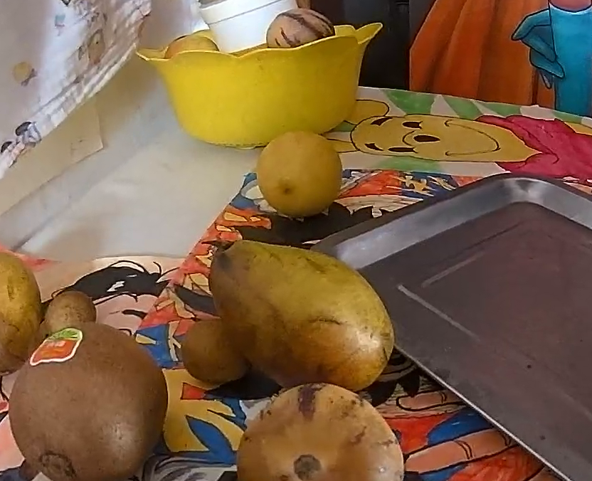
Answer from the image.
Estimate how far from the lens the surface at x=521, y=23 is. I need it in inches.
Answer: 28.0
Estimate how far from the lens the surface at x=136, y=143 is. I need it in inches.
Answer: 19.7
Estimate how far from the lens the surface at x=572, y=124 is. I need it in inches.
Answer: 20.2
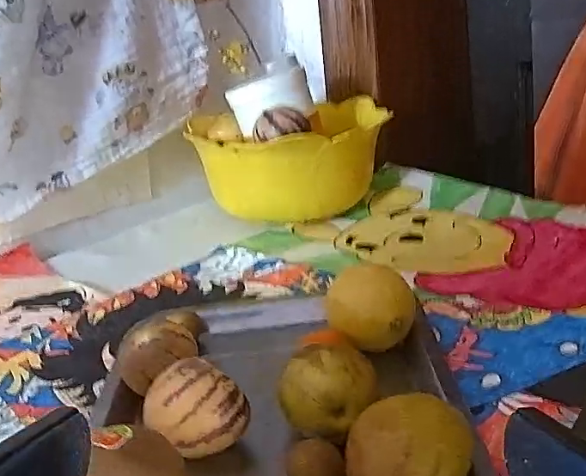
Estimate how far from the lens the surface at x=261, y=399 is. I need it in inches.
Answer: 14.4
Estimate how far from the lens the surface at x=12, y=291 is. I need it in inches.
Answer: 21.9
Estimate how far from the lens the surface at x=17, y=15 is. I need it in inches.
Answer: 19.9
